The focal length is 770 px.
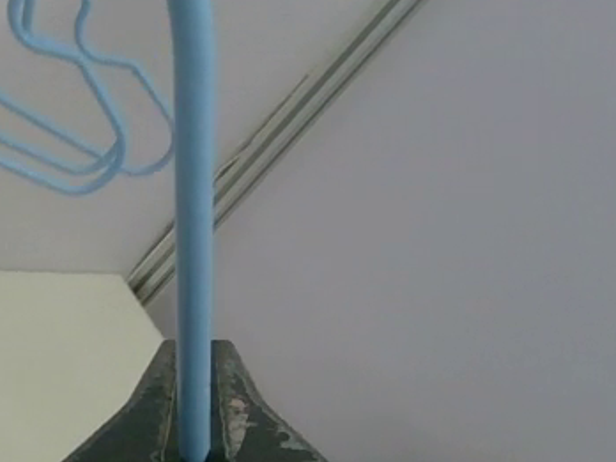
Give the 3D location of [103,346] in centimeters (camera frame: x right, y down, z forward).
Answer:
(-22.3, 12.5, 80.8)

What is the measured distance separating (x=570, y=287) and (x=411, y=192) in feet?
0.613

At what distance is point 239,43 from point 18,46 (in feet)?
0.807

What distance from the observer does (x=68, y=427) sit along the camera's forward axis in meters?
0.675

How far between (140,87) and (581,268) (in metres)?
0.455

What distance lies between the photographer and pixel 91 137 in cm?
72.1

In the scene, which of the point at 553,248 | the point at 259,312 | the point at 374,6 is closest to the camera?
the point at 553,248

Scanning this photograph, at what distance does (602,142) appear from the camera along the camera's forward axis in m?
0.773

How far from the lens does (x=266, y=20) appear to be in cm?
76.5

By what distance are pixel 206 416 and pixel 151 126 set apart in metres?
0.700

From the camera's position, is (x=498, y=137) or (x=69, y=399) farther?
(x=498, y=137)

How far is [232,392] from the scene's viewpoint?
0.362 feet

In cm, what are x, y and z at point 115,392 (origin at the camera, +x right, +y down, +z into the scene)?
(-19.9, 16.6, 76.6)

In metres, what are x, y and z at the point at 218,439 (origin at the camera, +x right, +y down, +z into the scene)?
(-0.011, 0.026, 0.093)

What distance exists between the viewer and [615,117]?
770 millimetres

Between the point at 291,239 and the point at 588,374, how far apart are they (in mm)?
343

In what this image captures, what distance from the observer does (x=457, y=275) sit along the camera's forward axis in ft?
2.694

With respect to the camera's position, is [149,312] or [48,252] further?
[149,312]

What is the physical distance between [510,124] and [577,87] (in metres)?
0.070

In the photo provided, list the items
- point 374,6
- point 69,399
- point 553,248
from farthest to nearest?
1. point 374,6
2. point 553,248
3. point 69,399

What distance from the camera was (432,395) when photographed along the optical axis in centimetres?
82.2

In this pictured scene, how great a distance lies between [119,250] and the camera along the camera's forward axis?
2.976ft
